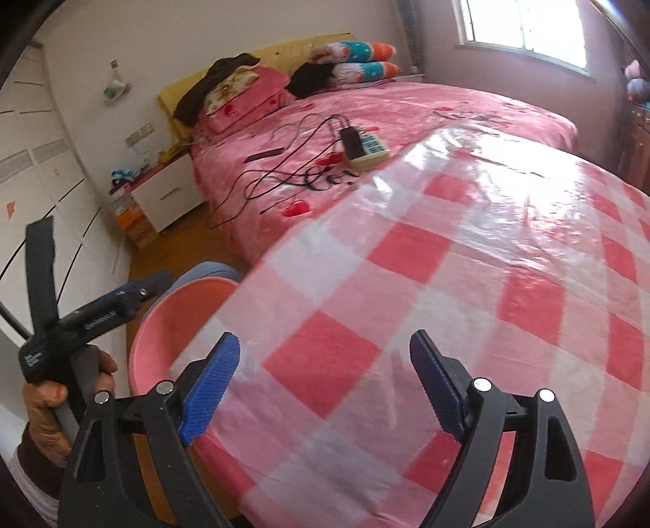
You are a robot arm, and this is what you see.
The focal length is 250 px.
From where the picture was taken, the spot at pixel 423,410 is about 5 inches away.
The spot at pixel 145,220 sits 59 inches from the camera.
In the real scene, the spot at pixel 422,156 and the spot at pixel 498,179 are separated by 4 inches, point to point.
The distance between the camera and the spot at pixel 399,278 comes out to 7 inches.
